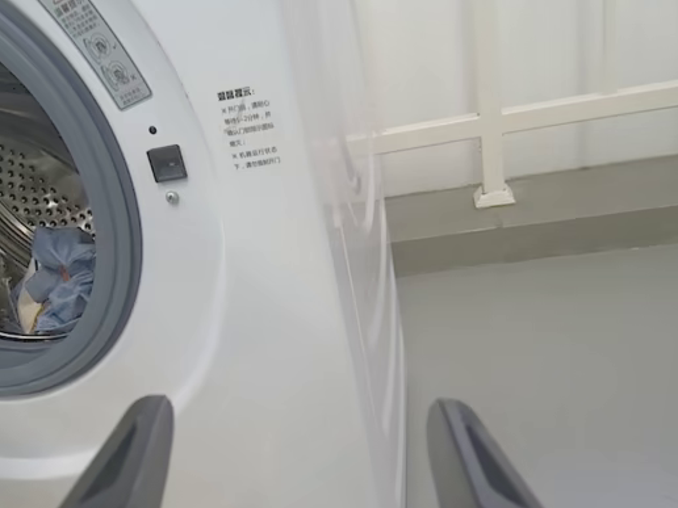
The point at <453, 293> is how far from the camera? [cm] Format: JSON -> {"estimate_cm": 111.2}
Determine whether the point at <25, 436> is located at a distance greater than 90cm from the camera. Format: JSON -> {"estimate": false}
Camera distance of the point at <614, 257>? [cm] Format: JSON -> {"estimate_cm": 113.9}
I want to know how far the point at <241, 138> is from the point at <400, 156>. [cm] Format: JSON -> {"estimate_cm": 84.3}
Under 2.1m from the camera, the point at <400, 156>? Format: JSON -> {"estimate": true}
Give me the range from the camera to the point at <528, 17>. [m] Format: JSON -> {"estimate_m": 1.074}
